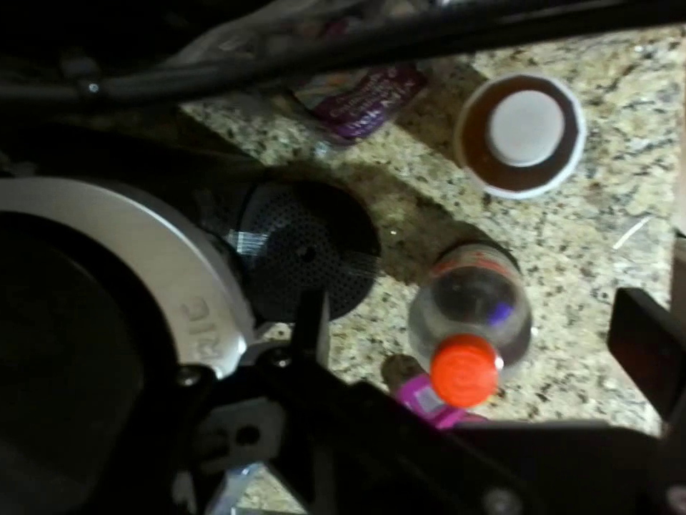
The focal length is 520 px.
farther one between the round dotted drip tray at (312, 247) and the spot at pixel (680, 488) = The round dotted drip tray at (312, 247)
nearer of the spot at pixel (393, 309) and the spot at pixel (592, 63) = The spot at pixel (592, 63)
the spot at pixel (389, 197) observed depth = 45.1 centimeters
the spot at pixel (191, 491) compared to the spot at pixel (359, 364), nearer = The spot at pixel (191, 491)
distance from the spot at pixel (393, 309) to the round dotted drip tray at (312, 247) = 9.3 centimeters
